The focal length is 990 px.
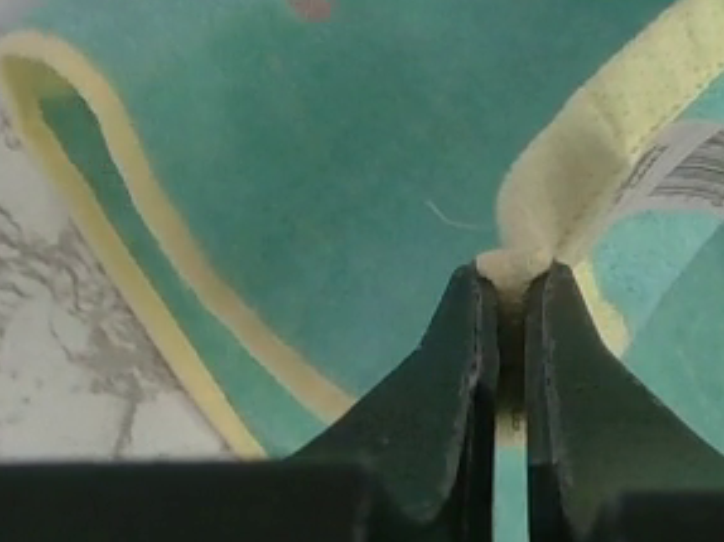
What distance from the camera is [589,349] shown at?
108 millimetres

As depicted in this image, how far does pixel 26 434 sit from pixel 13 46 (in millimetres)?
86

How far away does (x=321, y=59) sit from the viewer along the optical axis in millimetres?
243

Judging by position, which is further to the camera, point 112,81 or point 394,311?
point 394,311

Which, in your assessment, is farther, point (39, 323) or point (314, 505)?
point (39, 323)

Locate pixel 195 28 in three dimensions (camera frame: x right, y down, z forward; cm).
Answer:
(-3.8, -5.6, 23.2)

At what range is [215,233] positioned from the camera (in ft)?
0.779

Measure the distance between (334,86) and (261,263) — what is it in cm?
4.6

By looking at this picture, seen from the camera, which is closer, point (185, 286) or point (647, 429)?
point (647, 429)

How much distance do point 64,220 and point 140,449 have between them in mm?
56

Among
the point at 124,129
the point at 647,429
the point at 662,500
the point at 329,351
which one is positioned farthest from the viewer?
the point at 329,351

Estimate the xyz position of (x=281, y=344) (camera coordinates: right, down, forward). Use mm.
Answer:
(-18, 17, 244)

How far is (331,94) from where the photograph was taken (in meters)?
0.244

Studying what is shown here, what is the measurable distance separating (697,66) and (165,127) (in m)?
0.120

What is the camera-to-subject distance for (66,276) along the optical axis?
9.37 inches

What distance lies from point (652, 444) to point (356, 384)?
16.7 centimetres

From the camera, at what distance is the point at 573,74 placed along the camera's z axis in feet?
0.863

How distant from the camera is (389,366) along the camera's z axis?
9.79 inches

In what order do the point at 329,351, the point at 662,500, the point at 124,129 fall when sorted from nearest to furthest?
the point at 662,500, the point at 124,129, the point at 329,351

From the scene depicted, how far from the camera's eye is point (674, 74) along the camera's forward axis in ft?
0.566

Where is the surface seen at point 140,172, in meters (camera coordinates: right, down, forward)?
(-0.049, -0.022, 0.230)

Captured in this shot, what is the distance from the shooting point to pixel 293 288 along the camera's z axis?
0.801 feet

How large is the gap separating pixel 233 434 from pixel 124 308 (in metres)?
0.039
